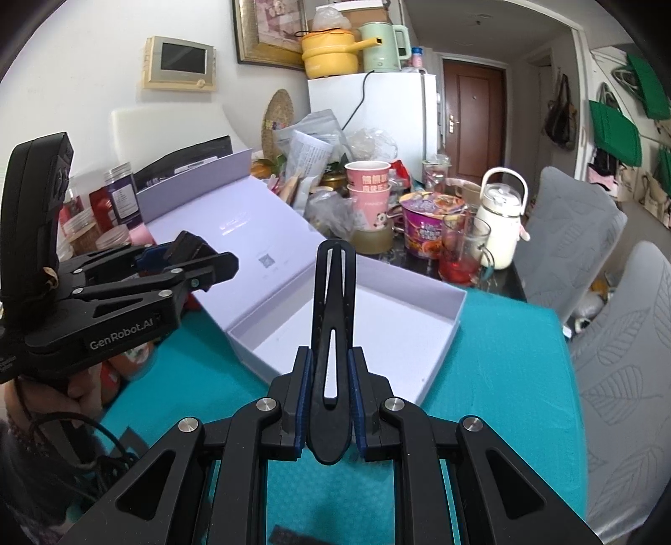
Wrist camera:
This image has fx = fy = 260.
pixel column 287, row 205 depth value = 43.0 cm
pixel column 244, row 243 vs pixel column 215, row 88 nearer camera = Pixel column 244, row 243
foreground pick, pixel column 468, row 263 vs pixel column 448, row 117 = Pixel column 468, row 263
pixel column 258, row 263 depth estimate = 35.1 cm
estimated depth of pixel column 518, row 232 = 38.5 cm
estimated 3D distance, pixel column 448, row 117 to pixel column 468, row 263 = 361.1 cm
